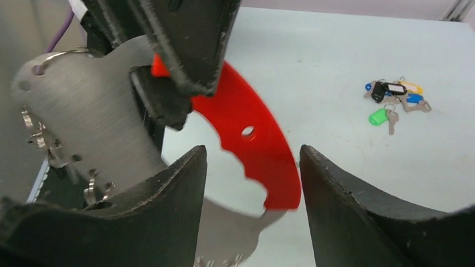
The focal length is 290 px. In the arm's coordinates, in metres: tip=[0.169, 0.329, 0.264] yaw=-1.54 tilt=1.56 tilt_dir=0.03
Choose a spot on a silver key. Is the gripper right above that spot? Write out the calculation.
Silver key: pixel (392, 115)
Going straight down, the gripper lands at: (252, 151)
Error right in the image ~ 0.275 m
Error up in the image ~ 0.241 m
Image right, in the arm's axes = (cos(yaw), sin(yaw)) = (cos(-1.54), sin(-1.54)) = (0.031, -1.000)
Image up, in the arm's axes = (-sin(yaw), cos(yaw)) = (1.000, 0.031)
Move = error right * image right + error up * image up = 0.275 * (0.031, -1.000) + 0.241 * (1.000, 0.031) = (0.250, -0.268) m
Target = tip + move = (0.169, 0.329) + (0.250, -0.268) = (0.419, 0.061) m
Distance to move = sqrt(0.250**2 + (-0.268)**2) = 0.367 m
Lined up (within 0.02 m)? 0.367 >= 0.02, so no
